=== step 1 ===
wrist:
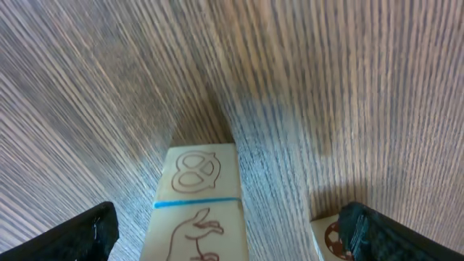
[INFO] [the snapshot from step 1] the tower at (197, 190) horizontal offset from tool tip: 1.1 centimeters left.
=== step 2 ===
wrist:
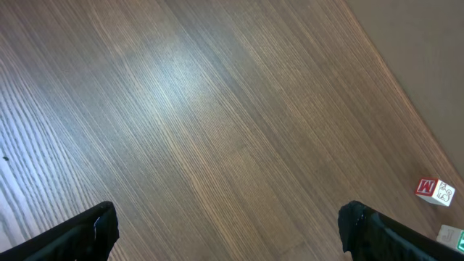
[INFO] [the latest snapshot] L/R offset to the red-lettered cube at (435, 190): 30.2 centimeters right.
